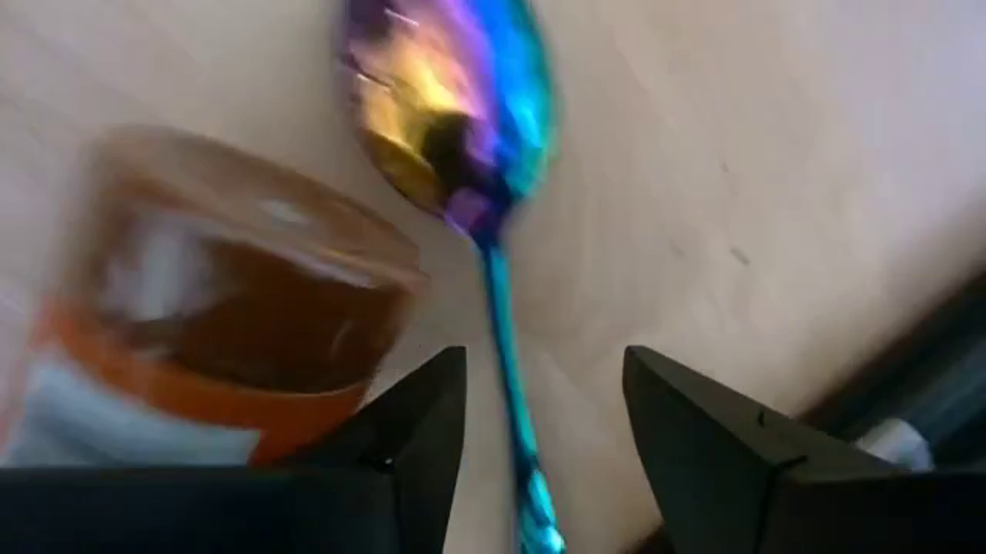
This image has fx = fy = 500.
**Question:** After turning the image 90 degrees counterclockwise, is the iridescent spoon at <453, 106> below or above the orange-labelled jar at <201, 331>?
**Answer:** Above.

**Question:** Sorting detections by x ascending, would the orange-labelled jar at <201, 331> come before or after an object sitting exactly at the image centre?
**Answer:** Before.

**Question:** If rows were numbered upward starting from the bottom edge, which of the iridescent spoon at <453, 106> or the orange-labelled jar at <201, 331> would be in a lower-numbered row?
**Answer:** The orange-labelled jar.

